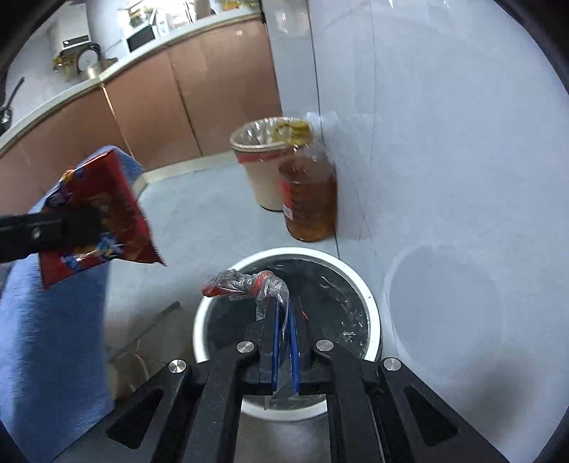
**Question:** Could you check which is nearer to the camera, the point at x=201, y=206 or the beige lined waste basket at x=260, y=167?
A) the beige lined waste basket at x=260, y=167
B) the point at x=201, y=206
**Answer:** A

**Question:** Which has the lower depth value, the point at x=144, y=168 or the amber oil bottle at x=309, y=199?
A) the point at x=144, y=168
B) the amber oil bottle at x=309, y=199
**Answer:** B

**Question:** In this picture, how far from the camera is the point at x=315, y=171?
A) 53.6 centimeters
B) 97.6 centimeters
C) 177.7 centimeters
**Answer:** A

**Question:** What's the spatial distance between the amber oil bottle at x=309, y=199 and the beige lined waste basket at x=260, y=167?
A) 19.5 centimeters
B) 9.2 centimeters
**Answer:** A

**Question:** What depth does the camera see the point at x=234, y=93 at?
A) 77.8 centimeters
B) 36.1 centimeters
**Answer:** A

